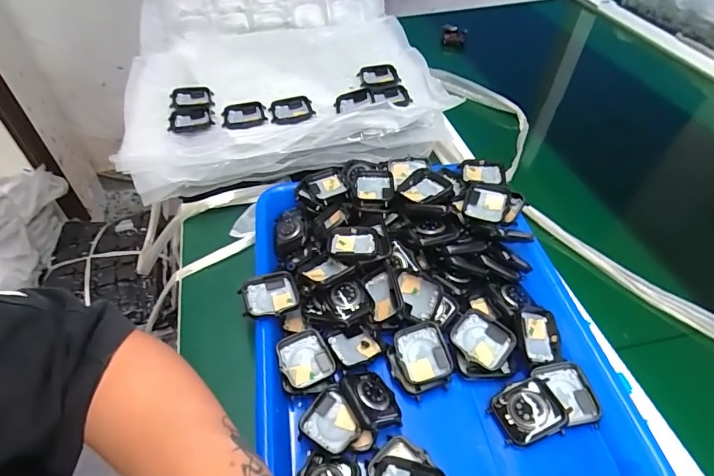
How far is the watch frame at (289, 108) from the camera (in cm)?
48.6
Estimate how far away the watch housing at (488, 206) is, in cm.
40.0
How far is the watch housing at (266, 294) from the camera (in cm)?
35.4
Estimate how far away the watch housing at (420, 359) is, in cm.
33.2
